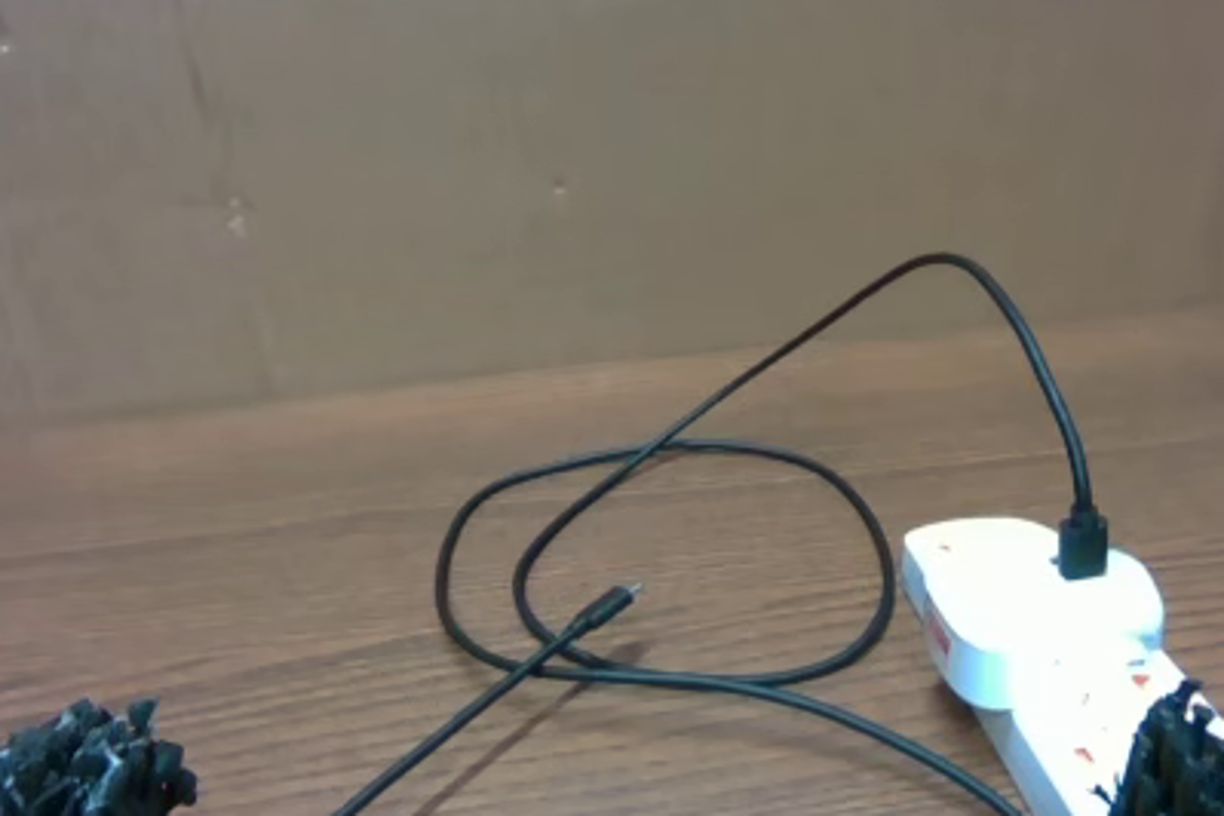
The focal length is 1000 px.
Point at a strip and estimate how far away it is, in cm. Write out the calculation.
Location: (1016, 630)
Edge pixels: (982, 728), (1164, 613)
Size in pixels = sqrt((1164 - 982)^2 + (728 - 613)^2) = 215 px
Real size: about 6.6 cm
Depth = focal length * real size / size in pixels = 1000 * 6.6 / 215 = 30.7 cm
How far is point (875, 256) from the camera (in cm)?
61.9
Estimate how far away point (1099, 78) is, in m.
0.582
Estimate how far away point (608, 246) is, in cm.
60.4
